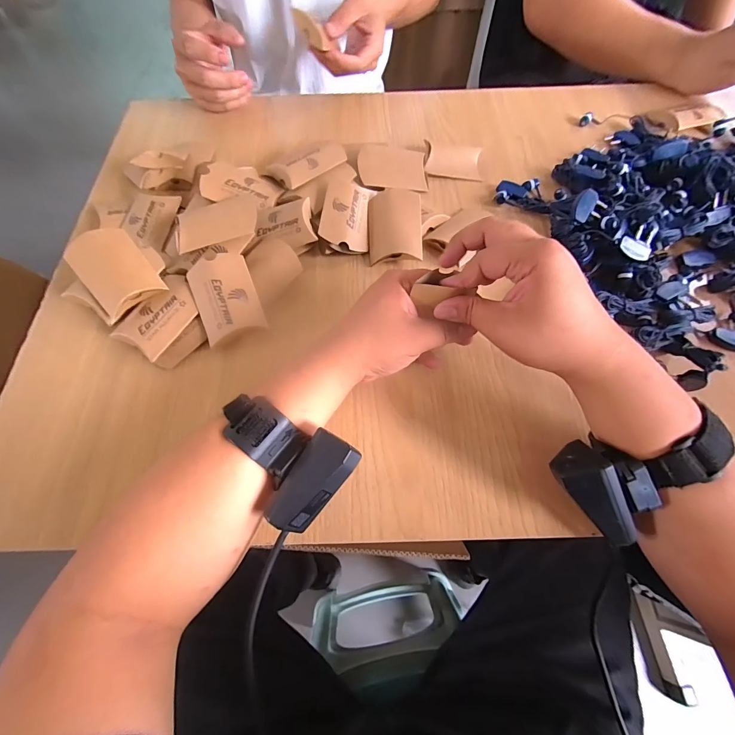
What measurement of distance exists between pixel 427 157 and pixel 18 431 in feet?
1.71

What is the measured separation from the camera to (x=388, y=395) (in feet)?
1.03

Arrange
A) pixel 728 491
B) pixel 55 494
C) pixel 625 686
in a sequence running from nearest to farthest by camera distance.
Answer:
pixel 728 491 < pixel 55 494 < pixel 625 686

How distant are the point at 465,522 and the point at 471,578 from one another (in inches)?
26.06

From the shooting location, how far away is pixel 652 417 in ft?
0.69

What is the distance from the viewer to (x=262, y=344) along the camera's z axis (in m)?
0.33

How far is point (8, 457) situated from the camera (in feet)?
0.97

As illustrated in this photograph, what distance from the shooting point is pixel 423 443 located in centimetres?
29.7

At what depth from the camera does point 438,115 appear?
18.99 inches

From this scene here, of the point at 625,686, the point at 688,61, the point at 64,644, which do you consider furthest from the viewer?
the point at 688,61

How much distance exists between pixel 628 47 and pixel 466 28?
4.946ft

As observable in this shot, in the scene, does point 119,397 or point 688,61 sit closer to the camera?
point 119,397

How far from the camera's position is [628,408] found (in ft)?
0.71

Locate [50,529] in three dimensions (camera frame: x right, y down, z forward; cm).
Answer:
(-25.4, 13.0, 27.3)

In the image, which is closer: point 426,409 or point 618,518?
point 618,518

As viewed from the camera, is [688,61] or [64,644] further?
[688,61]

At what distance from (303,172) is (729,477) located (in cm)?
45.1

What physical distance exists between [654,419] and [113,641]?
1.108ft

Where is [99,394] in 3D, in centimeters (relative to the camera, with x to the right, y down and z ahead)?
(-24.9, 2.5, 31.6)

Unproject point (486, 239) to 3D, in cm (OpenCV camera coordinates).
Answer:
(8.8, -9.5, 25.2)

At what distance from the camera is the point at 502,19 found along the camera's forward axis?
2.395ft

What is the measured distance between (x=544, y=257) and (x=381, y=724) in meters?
0.46

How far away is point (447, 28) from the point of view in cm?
158.3
